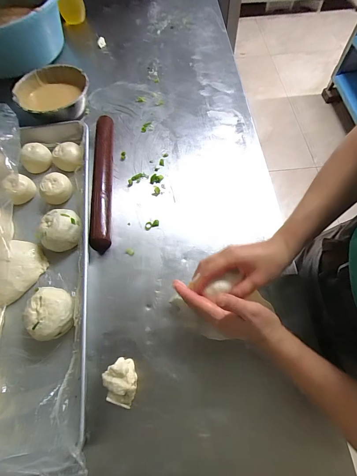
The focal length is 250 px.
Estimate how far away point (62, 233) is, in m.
0.444
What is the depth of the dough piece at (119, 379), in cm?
37.4
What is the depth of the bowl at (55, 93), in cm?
62.1
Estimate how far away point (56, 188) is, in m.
0.498
